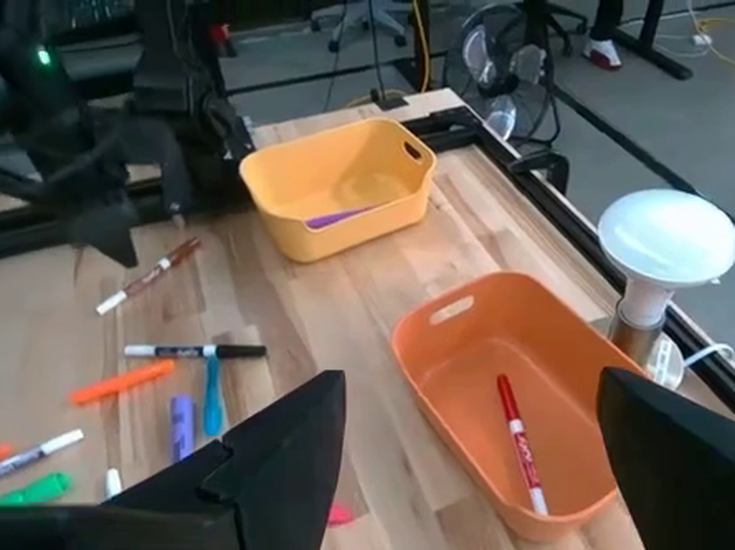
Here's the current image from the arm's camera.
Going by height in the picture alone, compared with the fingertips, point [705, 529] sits lower.
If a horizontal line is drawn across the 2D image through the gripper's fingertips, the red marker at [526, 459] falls below it.
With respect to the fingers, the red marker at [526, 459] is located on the right.
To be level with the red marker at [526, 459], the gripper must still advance 10.1 in.
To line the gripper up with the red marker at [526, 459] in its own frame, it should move 2.6 in right and 8.4 in down.
